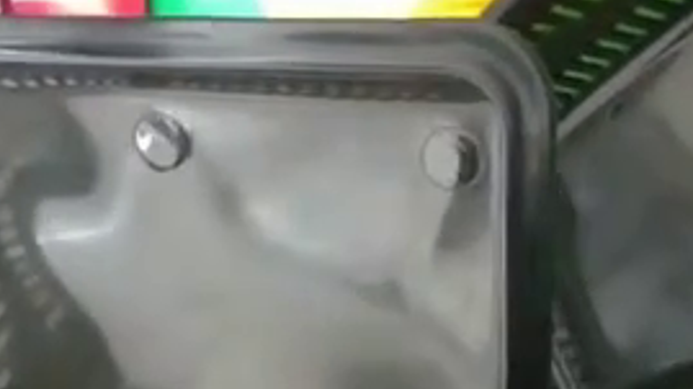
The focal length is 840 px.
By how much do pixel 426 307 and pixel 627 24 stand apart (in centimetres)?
11.5

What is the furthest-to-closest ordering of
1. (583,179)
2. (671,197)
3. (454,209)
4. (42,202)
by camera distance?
(583,179), (671,197), (42,202), (454,209)

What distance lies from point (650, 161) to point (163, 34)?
0.17 meters

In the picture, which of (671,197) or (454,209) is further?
(671,197)

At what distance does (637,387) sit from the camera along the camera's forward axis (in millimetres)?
234

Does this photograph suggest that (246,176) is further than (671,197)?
No

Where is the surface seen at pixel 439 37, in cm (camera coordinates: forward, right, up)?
(7.8, 0.9, 1.4)

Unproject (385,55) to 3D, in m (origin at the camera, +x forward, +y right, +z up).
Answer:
(0.080, 0.004, 0.013)

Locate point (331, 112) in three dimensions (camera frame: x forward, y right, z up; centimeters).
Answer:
(13.6, -0.2, 1.3)

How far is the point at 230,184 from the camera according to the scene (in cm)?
15.0

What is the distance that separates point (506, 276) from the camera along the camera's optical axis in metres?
0.08

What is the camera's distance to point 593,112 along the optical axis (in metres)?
0.24

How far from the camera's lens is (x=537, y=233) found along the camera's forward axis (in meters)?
0.08

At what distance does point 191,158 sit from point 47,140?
32 mm

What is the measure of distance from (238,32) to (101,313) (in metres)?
0.10

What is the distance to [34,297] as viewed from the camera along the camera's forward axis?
180 millimetres

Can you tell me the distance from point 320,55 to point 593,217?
0.18 meters

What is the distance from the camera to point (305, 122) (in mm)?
139

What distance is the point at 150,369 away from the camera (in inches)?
6.84

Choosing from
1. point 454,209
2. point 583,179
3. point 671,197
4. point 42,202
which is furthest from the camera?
point 583,179

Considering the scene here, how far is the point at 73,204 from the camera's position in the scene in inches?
6.62

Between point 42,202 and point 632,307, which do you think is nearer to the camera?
point 42,202

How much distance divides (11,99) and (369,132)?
0.07 meters
